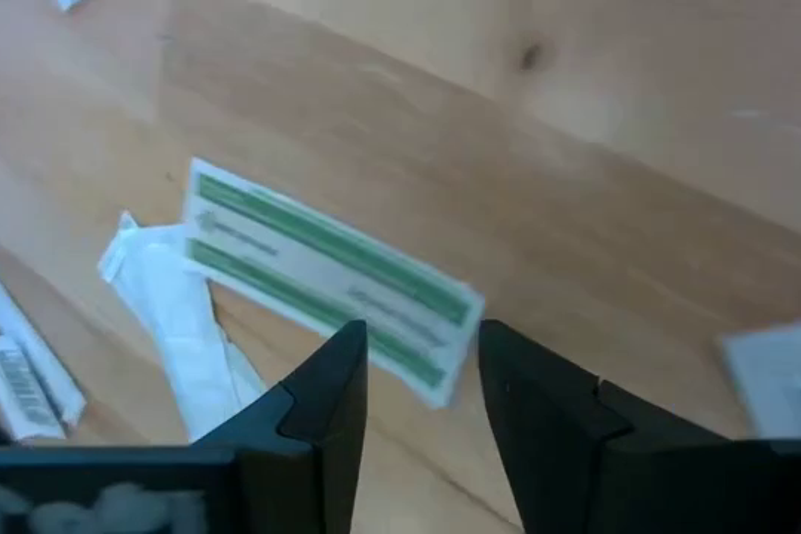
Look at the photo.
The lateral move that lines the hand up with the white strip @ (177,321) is three inches to the left.
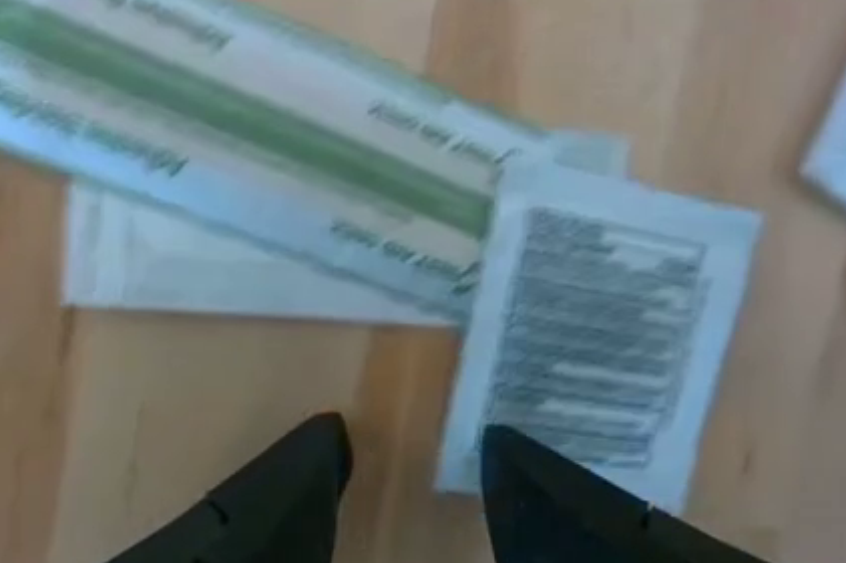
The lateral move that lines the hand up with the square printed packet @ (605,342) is one inch to the right.
